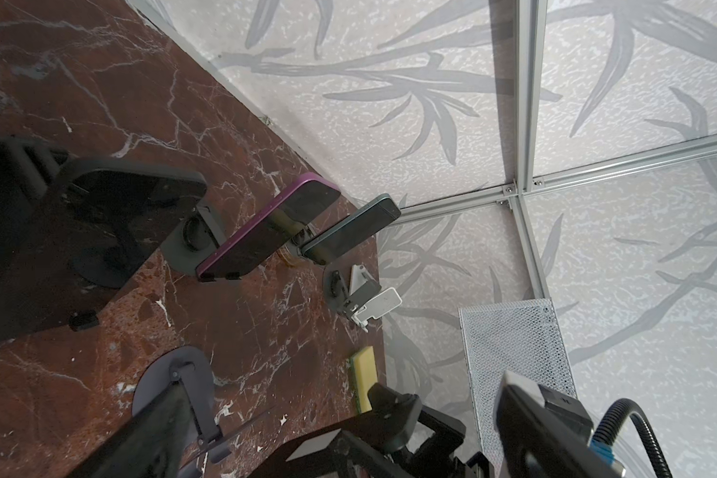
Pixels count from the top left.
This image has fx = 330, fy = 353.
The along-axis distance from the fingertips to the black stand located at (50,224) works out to 7 centimeters.
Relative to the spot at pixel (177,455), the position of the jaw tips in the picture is higher.
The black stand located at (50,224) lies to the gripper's left.
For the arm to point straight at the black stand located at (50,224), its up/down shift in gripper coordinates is 2 centimeters up.
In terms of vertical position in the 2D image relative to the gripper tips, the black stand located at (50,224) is further up.
